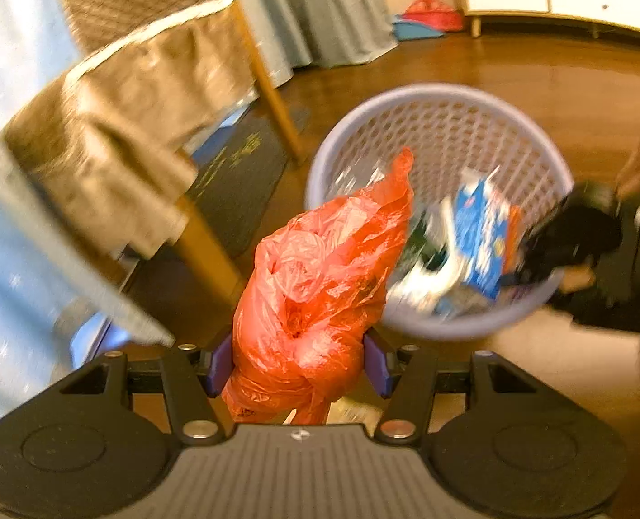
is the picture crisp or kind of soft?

kind of soft and blurry

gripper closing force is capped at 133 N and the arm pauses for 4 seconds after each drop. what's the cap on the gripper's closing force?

133 N

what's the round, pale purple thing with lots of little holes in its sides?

it's a plastic basket being used to hold trash.

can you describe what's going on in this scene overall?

a gripper is holding a crumpled, orange-red plastic bag near a light purple basket with wrappers and other trash in it. they're over a shiny brown floor, with a cloth-draped piece of wooden furniture on the left. another dark device is partly visible on the right.

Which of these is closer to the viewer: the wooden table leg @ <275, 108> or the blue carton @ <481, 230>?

the blue carton

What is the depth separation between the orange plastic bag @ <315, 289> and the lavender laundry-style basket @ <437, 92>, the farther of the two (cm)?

14.9 cm

